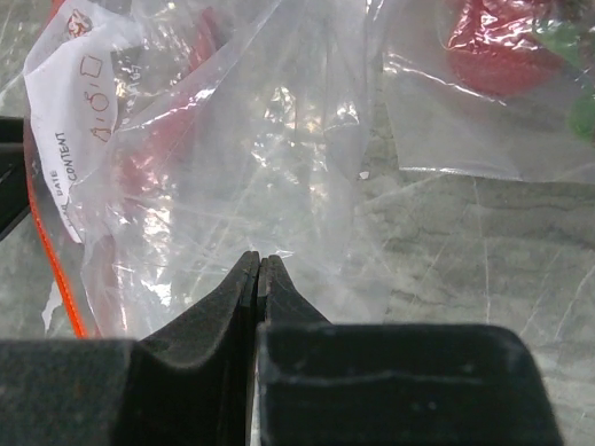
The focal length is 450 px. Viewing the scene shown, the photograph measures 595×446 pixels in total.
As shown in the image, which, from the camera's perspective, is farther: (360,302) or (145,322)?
(145,322)

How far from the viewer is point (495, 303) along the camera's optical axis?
180 mm

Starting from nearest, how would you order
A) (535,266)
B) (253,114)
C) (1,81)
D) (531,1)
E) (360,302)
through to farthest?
(531,1) → (535,266) → (360,302) → (253,114) → (1,81)

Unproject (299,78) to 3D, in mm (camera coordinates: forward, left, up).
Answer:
(217, -1, 70)

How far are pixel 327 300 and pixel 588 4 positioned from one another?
0.149 m

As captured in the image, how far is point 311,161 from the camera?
0.215 meters

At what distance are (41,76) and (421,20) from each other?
0.176 metres

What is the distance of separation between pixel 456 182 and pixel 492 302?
4.9 cm

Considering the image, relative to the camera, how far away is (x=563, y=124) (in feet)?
0.410

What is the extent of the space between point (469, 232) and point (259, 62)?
0.130 meters

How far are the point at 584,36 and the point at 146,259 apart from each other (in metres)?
0.212

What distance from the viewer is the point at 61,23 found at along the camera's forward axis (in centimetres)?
21.5

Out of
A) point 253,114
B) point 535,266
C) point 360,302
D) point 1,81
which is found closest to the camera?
point 535,266

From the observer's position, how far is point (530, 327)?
175mm

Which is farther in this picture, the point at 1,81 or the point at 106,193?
the point at 1,81

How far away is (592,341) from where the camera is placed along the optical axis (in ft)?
0.542

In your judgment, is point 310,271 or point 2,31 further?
point 2,31

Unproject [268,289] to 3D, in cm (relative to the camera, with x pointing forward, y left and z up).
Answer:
(10.9, 0.7, -1.6)

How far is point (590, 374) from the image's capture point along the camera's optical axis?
165 mm

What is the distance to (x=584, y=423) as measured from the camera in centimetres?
16.6

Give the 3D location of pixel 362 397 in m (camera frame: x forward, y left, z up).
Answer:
(0.035, -0.005, -0.013)

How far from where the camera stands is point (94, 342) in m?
0.036

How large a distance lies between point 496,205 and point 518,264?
0.078 ft
